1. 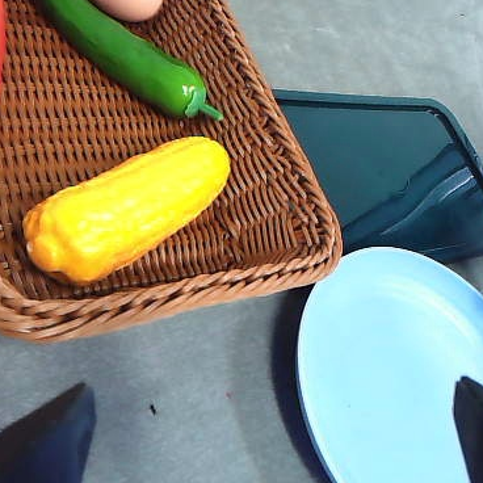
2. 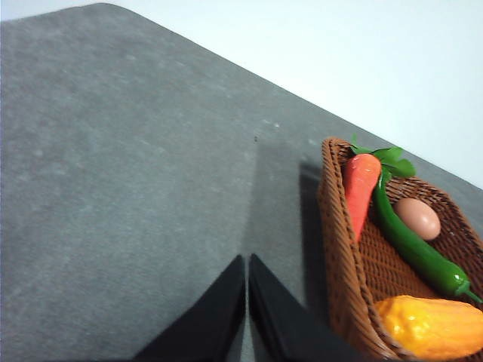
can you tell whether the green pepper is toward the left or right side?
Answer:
right
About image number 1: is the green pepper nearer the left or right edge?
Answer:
left
